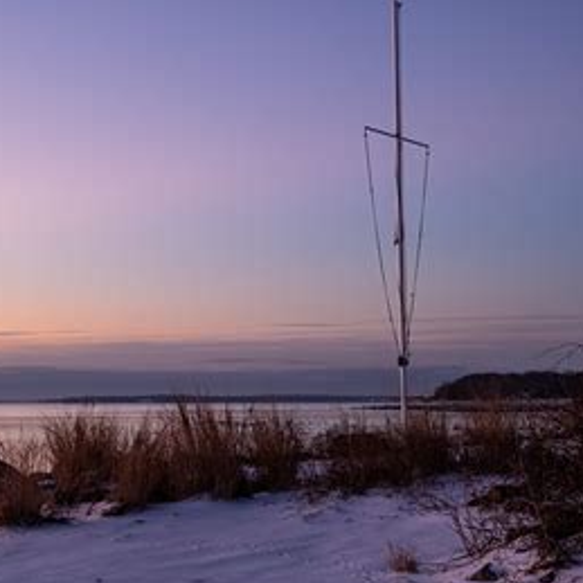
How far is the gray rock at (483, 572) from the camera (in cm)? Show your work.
Endpoints: (469, 575), (505, 575)
Actual size: about 22.5 cm
Size in pixels = 505 - 469 = 36 px
Focal length: about 1360 px
Depth = focal length * actual size / size in pixels = 1360 * 22.5 / 36 = 850.0 cm
